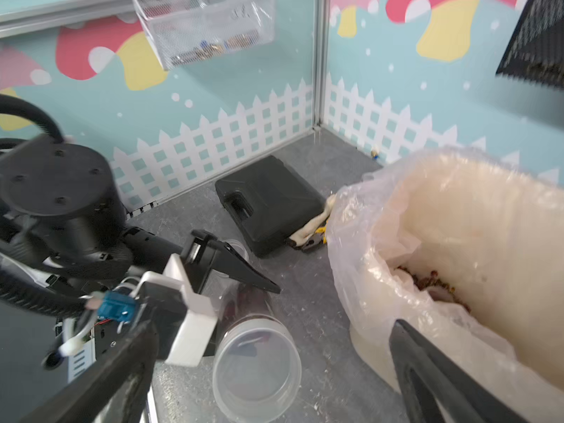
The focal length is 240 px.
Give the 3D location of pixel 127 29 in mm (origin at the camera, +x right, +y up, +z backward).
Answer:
(-331, 363, -487)

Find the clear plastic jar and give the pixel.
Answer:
[257, 363]

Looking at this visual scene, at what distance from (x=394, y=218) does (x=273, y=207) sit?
325 mm

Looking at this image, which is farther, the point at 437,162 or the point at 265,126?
the point at 265,126

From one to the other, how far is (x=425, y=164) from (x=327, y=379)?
33.6cm

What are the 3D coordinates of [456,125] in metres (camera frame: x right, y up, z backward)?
(0.397, 0.184, -0.547)

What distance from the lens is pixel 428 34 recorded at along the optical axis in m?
0.511

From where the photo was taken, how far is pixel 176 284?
0.158 m

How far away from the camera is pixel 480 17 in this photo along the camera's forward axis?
0.435m

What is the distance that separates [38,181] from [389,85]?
724 millimetres

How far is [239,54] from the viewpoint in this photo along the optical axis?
644 mm

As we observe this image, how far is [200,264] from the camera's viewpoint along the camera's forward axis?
8.20 inches

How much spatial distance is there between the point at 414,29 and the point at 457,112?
0.198 m

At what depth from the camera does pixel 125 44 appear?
0.499 m

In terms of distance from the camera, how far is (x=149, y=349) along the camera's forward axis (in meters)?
0.086

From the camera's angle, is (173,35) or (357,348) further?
(173,35)

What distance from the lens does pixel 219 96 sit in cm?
67.9

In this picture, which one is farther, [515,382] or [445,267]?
[445,267]
